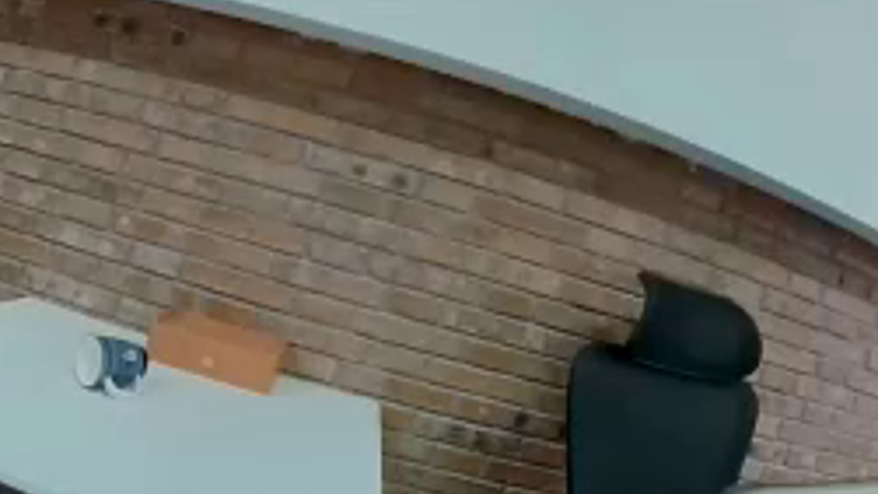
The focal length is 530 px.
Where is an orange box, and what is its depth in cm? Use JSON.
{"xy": [194, 341], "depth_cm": 90.4}
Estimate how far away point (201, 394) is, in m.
0.834
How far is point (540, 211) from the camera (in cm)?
103.4
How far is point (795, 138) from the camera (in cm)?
88.6
